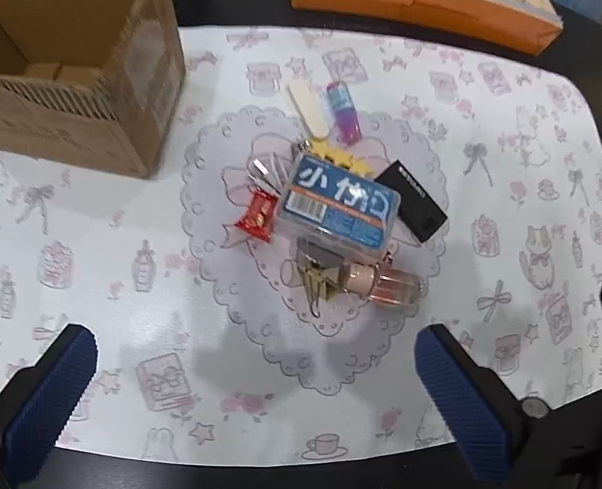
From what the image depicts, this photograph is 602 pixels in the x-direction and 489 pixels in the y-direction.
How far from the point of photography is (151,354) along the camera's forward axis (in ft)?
0.865

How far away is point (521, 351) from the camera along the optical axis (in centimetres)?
30.8

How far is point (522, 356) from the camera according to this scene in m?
0.308

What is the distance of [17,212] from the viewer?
26.5 cm

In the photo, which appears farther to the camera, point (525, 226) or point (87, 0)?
point (525, 226)

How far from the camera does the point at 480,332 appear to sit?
306 mm

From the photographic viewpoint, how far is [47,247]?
0.264 metres

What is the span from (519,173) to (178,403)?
0.382 metres

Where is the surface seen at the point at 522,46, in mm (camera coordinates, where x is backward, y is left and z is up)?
(-380, -295, 244)

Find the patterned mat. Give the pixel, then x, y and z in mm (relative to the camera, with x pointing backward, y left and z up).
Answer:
[99,240], at (-274, 160, 1)

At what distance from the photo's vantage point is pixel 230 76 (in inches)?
12.53

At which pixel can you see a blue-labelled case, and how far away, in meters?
(337, 203), 0.263 meters

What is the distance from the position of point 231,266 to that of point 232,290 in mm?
19

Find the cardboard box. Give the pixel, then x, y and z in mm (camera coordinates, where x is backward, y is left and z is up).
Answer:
[50,110], at (-189, 156, 83)

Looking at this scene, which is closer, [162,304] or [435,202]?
[162,304]

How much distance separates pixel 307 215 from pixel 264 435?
16.9cm

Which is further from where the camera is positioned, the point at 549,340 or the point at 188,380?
the point at 549,340

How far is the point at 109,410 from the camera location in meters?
0.249

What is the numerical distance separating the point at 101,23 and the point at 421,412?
0.418 m

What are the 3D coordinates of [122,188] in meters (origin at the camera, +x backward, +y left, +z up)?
(-0.285, 0.146, 0.045)
